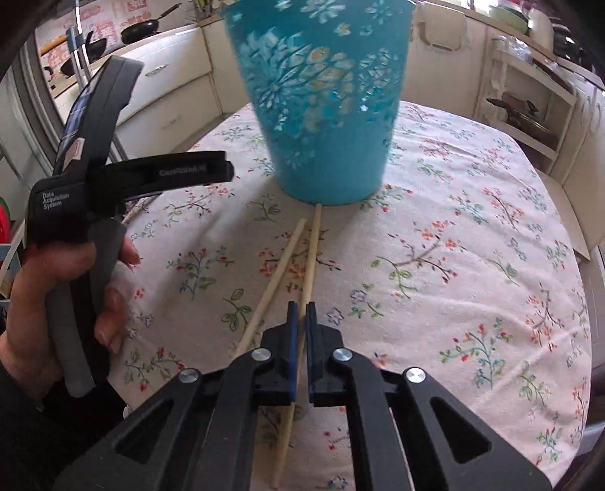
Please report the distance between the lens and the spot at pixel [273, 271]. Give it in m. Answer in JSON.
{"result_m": 0.151}
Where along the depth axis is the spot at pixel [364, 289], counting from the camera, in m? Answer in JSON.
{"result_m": 0.137}
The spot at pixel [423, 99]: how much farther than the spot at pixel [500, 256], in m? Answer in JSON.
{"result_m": 0.644}
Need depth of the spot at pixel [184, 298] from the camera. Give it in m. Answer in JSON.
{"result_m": 0.143}
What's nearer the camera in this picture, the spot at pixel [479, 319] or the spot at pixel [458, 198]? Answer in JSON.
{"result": "spot at pixel [479, 319]"}
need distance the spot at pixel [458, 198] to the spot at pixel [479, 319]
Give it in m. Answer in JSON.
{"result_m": 0.117}
